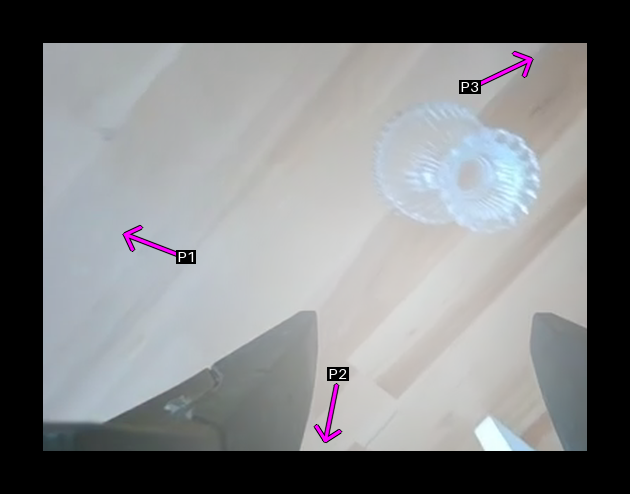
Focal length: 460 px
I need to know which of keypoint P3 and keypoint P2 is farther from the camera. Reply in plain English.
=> For keypoint P3 versus keypoint P2, the deeper object is keypoint P2.
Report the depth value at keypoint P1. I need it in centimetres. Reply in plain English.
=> Keypoint P1 is at a depth of 26.6 centimetres.
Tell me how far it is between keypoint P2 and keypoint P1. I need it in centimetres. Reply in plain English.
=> The vector from keypoint P2 to keypoint P1 has a length of 17.7 centimetres.
